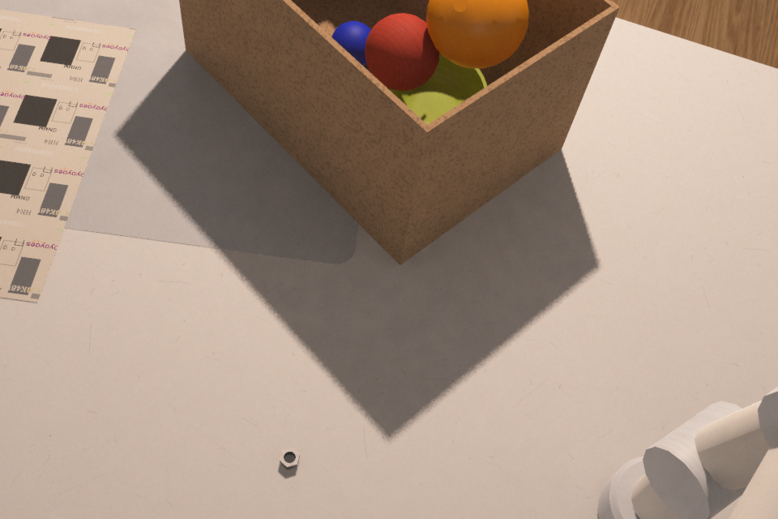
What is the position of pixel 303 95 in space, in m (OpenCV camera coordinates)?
(-0.067, -0.128, 0.705)

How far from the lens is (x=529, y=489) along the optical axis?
65.0 centimetres

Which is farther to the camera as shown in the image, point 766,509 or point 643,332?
point 643,332

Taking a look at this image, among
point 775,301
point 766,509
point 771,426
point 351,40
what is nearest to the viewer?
point 766,509

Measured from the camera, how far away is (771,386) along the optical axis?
28.09 inches

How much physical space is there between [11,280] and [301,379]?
0.239m

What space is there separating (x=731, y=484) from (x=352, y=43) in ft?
1.623

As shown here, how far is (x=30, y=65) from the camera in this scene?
2.667 feet

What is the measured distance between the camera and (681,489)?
0.533 metres

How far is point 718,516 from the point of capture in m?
0.653

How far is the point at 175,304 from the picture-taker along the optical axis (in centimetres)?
70.1

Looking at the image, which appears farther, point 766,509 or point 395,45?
point 395,45

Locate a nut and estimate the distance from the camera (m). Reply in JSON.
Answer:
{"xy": [289, 452], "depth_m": 0.643}

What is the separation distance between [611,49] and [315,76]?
36.2 centimetres

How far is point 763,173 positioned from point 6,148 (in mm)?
672

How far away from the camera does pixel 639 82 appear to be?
2.873ft

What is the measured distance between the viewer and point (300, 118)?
2.402 ft

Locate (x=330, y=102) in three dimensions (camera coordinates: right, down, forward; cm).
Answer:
(-4.4, -11.8, 67.7)
